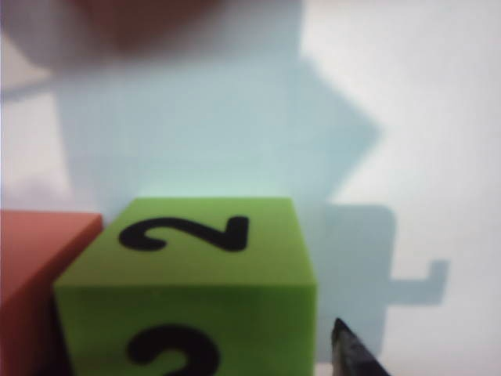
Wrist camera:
(1) Is the arm lined up on the orange block at x=42, y=242, give or take 2.7 cm? Return a boolean.
Solution: false
(2) How far must the end effector move forward until its tips are level with the orange block at x=42, y=242?
Solution: 0.8 cm
(3) where's the green block at x=193, y=286 from the tool tip, lateral vertical and depth
Solution: 0.2 cm left; 3.2 cm up; 1.6 cm back
